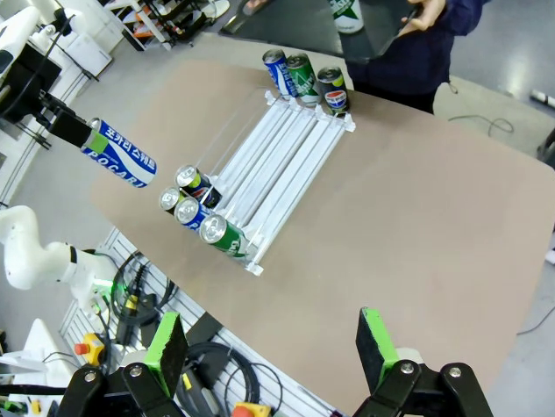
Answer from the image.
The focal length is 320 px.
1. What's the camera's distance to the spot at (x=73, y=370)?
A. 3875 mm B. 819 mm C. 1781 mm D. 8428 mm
B
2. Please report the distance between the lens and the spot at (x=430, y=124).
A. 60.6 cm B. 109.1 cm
A
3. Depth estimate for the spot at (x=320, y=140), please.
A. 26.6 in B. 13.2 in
A
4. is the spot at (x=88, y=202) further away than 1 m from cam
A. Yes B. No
A
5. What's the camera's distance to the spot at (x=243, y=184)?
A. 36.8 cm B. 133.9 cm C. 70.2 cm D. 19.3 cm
C
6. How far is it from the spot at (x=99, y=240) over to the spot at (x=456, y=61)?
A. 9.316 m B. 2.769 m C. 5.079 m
B
